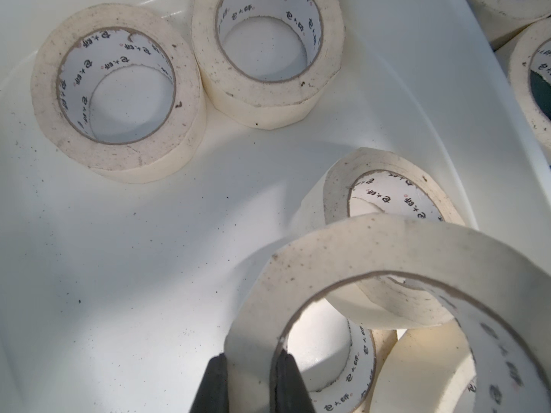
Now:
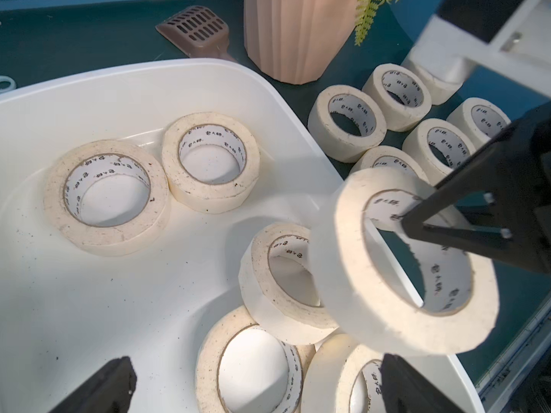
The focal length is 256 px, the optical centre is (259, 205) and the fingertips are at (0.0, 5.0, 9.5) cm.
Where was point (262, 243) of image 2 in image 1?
[340, 182]
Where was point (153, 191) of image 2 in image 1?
[179, 91]
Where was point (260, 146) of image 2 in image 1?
[345, 16]
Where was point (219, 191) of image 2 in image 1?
[276, 94]
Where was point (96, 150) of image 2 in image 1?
[96, 22]
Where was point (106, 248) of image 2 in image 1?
[121, 175]
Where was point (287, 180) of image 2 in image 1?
[385, 77]
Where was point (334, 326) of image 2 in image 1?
[443, 320]
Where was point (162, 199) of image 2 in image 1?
[193, 105]
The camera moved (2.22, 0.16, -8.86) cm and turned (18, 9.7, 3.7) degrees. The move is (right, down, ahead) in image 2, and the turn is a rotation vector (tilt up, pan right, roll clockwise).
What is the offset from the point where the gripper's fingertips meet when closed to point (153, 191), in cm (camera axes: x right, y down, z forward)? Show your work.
In image 1: (179, 91)
Lens distortion: small
With the camera's turn undone = (179, 91) rotated by (-18, -9.7, -3.7) degrees = (132, 180)
Disparity in x = 132 - 153 = -21 px
Pixels from centre = 132 - 259 = -127 px
Depth = (focal length * move right - pixels from centre * move ahead) / disparity = (256 * 2.22 - (-127) * (-8.86)) / (-21) = (568.32 - 1125.22) / (-21) = -556.9 / (-21) = 26.5 cm
Right of the camera = (x - centre x) * depth / focal length = (153 - 259) * 26.5 / 256 = -11.0 cm
Down from the camera = (y - centre y) * depth / focal length = (191 - 205) * 26.5 / 256 = -1.4 cm
From the fingertips = (right, down, depth) - fingertips = (-11.0, -1.4, 26.5) - (0.0, 5.0, 9.5) = (-11.0, -6.4, 17.0) cm
Between the fingers? no
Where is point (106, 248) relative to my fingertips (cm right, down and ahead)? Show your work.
In image 1: (121, 175)
Lens distortion: small
With the camera's turn undone = (121, 175) rotated by (-18, -9.7, -3.7) degrees = (56, 270)
Disparity in x = 56 - 106 = -50 px
Pixels from centre = 56 - 259 = -203 px
Depth = (focal length * move right - pixels from centre * move ahead) / disparity = (256 * 2.22 - (-203) * (-8.86)) / (-50) = (568.32 - 1798.58) / (-50) = -1230.26 / (-50) = 24.6 cm
Right of the camera: about -14.7 cm
Down from the camera: about 3.9 cm
From the fingertips = (right, down, depth) - fingertips = (-14.7, 3.9, 24.6) - (0.0, 5.0, 9.5) = (-14.7, -1.1, 15.1) cm
Between the fingers? no
